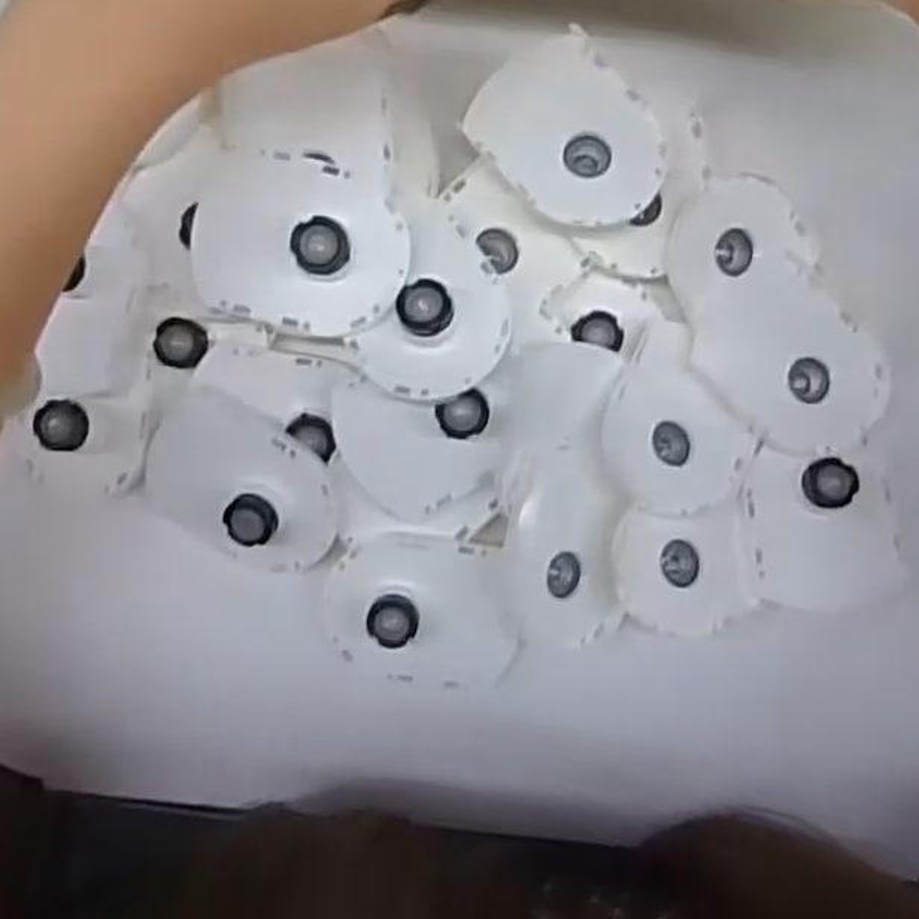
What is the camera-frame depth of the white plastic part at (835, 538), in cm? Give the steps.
Edge pixels: (826, 457), (826, 611)
Physical size across the view ~ 5.9 cm
Size in the image = 611 - 457 = 154 px
Focal length ~ 900 px
Depth = focal length * physical size / size in the image = 900 * 5.9 / 154 = 34.5 cm
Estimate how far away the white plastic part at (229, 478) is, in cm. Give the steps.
Edge pixels: (157, 430), (336, 538)
Physical size across the view ~ 7.9 cm
Size in the image = sqrt((336 - 157)**2 + (538 - 430)**2) = 209 px
Depth = focal length * physical size / size in the image = 900 * 7.9 / 209 = 34.0 cm
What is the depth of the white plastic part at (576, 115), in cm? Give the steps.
Edge pixels: (503, 64), (646, 207)
Physical size across the view ~ 7.7 cm
Size in the image = sqrt((646 - 503)**2 + (207 - 64)**2) = 202 px
Depth = focal length * physical size / size in the image = 900 * 7.7 / 202 = 34.3 cm
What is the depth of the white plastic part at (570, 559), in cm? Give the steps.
Edge pixels: (564, 447), (564, 648)
Physical size across the view ~ 7.6 cm
Size in the image = 648 - 447 = 201 px
Depth = focal length * physical size / size in the image = 900 * 7.6 / 201 = 34.0 cm
